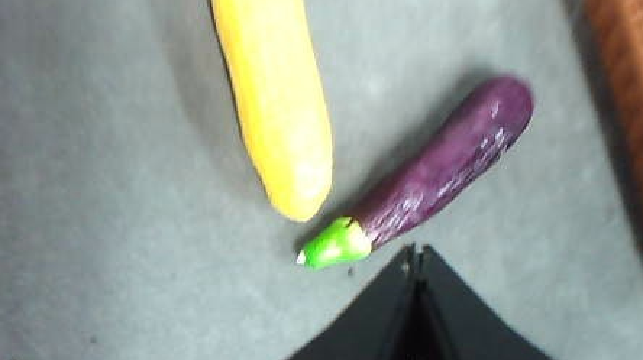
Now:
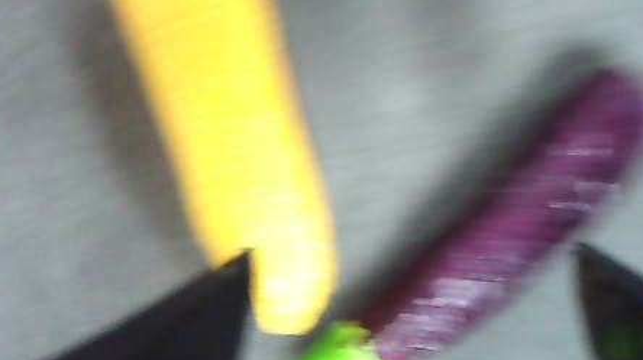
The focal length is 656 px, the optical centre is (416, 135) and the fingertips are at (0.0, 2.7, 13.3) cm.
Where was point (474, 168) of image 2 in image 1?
[415, 134]
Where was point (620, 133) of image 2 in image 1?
[514, 106]
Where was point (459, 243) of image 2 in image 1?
[418, 162]
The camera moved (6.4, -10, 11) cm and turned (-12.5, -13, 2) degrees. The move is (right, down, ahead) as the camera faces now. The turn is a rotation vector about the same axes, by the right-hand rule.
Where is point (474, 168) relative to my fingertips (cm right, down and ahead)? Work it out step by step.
In image 1: (415, 134)
Lens distortion: small
Without the rotation = (415, 134) rotated by (12.5, 13, -2) degrees = (566, -17)
Shift in y = -17 - 168 = -185 px
Pixels from centre = -17 - 135 = -152 px
Depth = (focal length * move down - pixels from centre * move ahead) / shift = (656 * (-10) - (-152) * 11) / (-185) = (-6560 - (-1672)) / (-185) = -4888 / (-185) = 26.4 cm
Right of the camera = (x - centre x) * depth / focal length = (474 - 416) * 26.4 / 656 = 2.3 cm
Down from the camera = (y - centre y) * depth / focal length = (168 - 135) * 26.4 / 656 = 1.3 cm
Offset = (right, down, depth) - fingertips = (2.3, 1.3, 26.4) - (0.0, 2.7, 13.3) = (2.3, -1.4, 13.1) cm
Would closing now pinch that exact spot? no
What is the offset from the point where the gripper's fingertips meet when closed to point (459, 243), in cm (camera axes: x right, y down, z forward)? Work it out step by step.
In image 1: (418, 162)
Lens distortion: small
Without the rotation = (418, 162) rotated by (12.5, 13, -2) degrees = (570, 13)
Shift in y = 13 - 243 = -230 px
Pixels from centre = 13 - 135 = -122 px
Depth = (focal length * move down - pixels from centre * move ahead) / shift = (656 * (-10) - (-122) * 11) / (-230) = (-6560 - (-1342)) / (-230) = -5218 / (-230) = 22.7 cm
Right of the camera = (x - centre x) * depth / focal length = (459 - 416) * 22.7 / 656 = 1.5 cm
Down from the camera = (y - centre y) * depth / focal length = (243 - 135) * 22.7 / 656 = 3.7 cm
Offset = (right, down, depth) - fingertips = (1.5, 3.7, 22.7) - (0.0, 2.7, 13.3) = (1.5, 1.0, 9.4) cm
Would closing now pinch that exact spot? no
